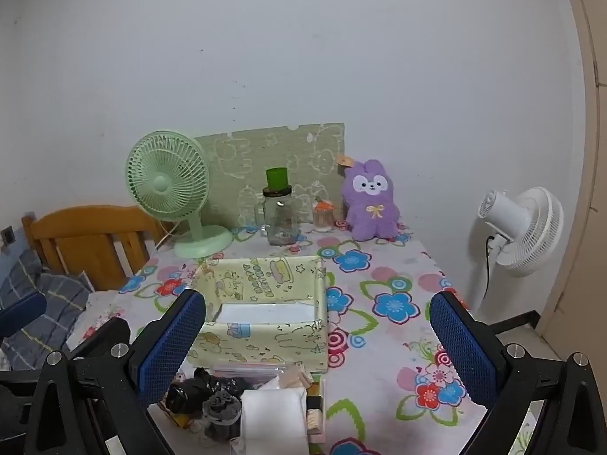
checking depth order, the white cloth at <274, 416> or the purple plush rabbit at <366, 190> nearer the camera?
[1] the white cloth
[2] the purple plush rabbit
1
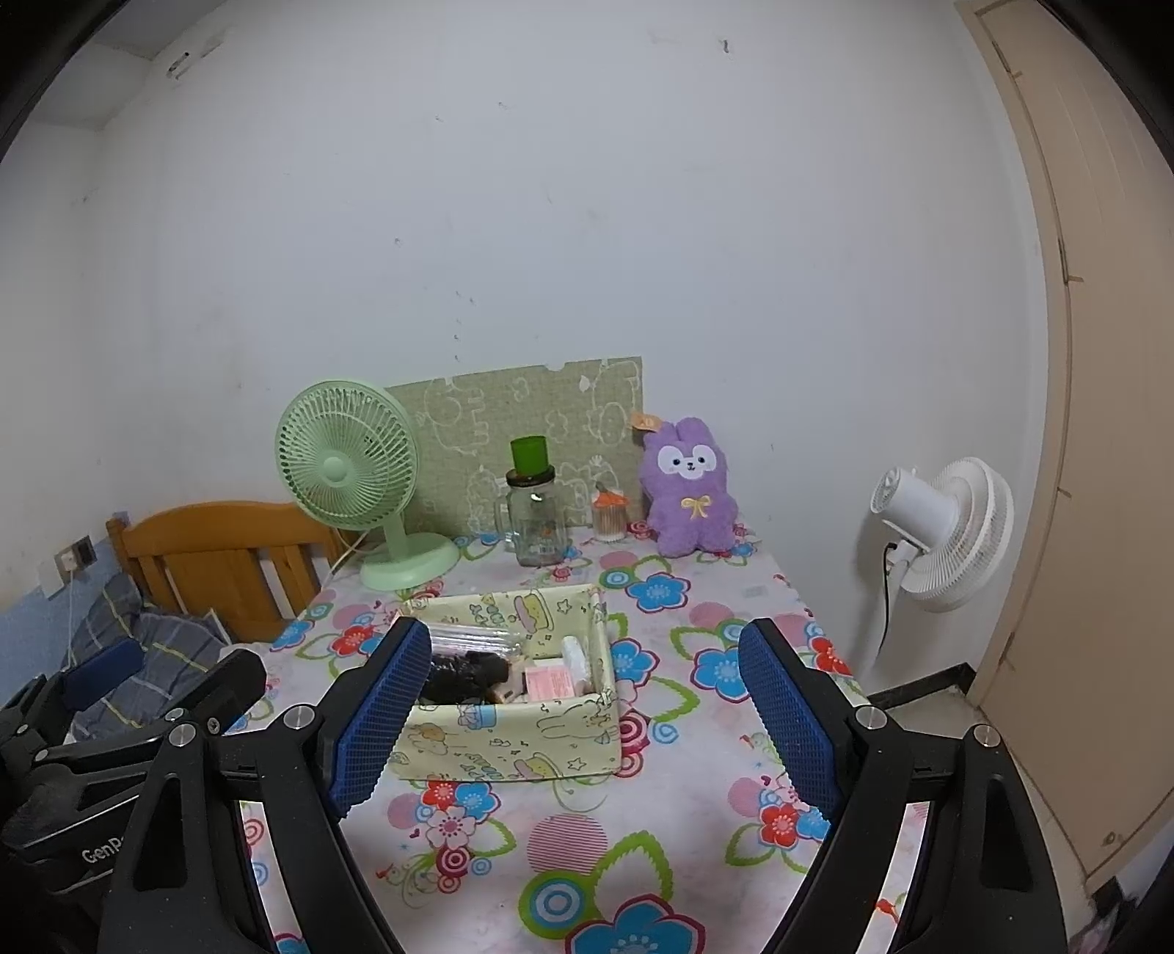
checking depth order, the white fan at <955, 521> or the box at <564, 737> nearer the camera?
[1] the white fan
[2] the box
2
